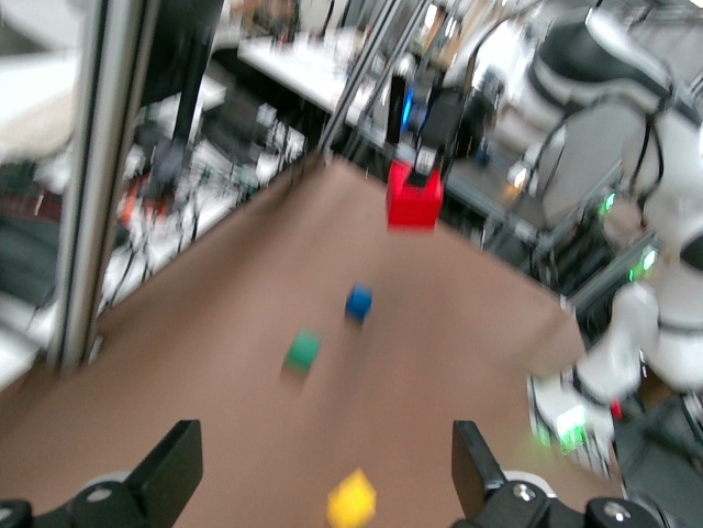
Operator: The blue cube at (359, 304) — depth? Report lengths in m. No need to be exact.
Robot: The camera is 1.03 meters from the blue cube at (359, 304).
Operator: So how far away from us is the table at (324, 484) in this picture? Report lengths in m. No need to be exact.
Robot: Looks like 0.70 meters.
Operator: Taking depth into account, what's the distance between the table at (324, 484) and the blue cube at (359, 304)? Report lengths in m. No need to be exact.
Robot: About 0.43 meters.
Operator: Guess how far the surface at (290, 227) is from the lens. Report lengths in m. No need to be exact.
Robot: I'd estimate 1.20 meters.
Operator: What's the depth to the surface at (609, 458)? Report lengths in m. No need to be exact.
Robot: Around 1.10 meters.
